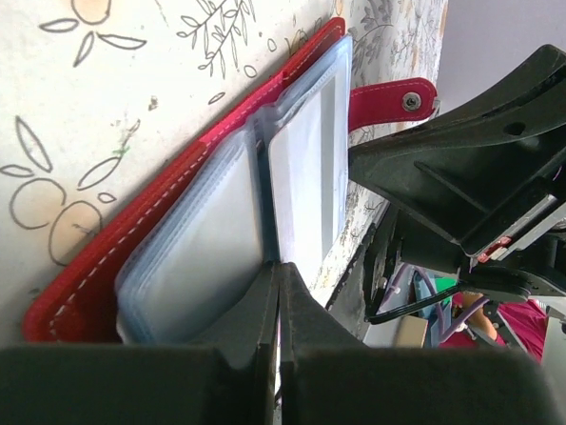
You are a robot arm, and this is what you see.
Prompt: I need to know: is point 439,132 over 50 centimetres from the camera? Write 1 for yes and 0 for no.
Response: 0

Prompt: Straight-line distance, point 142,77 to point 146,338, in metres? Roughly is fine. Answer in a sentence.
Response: The actual distance between point 142,77 and point 146,338 is close to 0.05 metres.

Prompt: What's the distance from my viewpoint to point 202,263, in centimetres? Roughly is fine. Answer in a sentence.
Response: The camera is separated from point 202,263 by 10 centimetres.

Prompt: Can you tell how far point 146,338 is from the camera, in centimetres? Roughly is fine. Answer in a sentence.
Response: The camera is separated from point 146,338 by 8 centimetres.

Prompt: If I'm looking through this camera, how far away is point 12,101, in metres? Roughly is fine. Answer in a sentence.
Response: Along the camera's viewing axis, point 12,101 is 0.06 metres out.

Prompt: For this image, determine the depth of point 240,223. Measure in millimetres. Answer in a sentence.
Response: The z-distance from the camera to point 240,223 is 115 millimetres.

